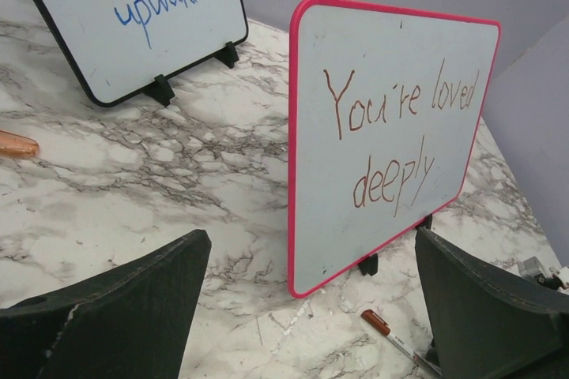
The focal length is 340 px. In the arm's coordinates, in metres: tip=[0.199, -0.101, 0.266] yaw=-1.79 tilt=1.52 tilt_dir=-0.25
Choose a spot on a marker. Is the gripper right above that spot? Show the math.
Marker: at (370, 316)
Where the gripper would land: (196, 351)
Error right in the picture ≈ 0.201 m
Error up in the picture ≈ 0.060 m
Picture right, in the arm's axes = (cos(yaw), sin(yaw)) = (cos(-1.79), sin(-1.79)) = (-0.217, -0.976)
Picture up, in the arm's axes = (-sin(yaw), cos(yaw)) = (0.976, -0.217)
Move = error right × picture right + error up × picture up = 0.201 × (-0.217, -0.976) + 0.060 × (0.976, -0.217) = (0.015, -0.209) m
Target = tip + move = (0.199, -0.101) + (0.015, -0.209) = (0.214, -0.310) m
Distance to move = √(0.015² + (-0.209)²) = 0.210 m
Lined up (within 0.02 m)? 0.210 ≥ 0.02, so no
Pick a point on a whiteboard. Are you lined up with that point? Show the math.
Whiteboard: at (379, 154)
Where the gripper would land: (196, 351)
Error right in the picture ≈ 0.135 m
Error up in the picture ≈ 0.198 m
Picture right, in the arm's axes = (cos(yaw), sin(yaw)) = (cos(-1.79), sin(-1.79)) = (-0.217, -0.976)
Picture up, in the arm's axes = (-sin(yaw), cos(yaw)) = (0.976, -0.217)
Move = error right × picture right + error up × picture up = 0.135 × (-0.217, -0.976) + 0.198 × (0.976, -0.217) = (0.164, -0.175) m
Target = tip + move = (0.199, -0.101) + (0.164, -0.175) = (0.363, -0.276) m
Distance to move = √(0.164² + (-0.175)²) = 0.240 m
Lined up (within 0.02 m)? 0.240 ≥ 0.02, so no
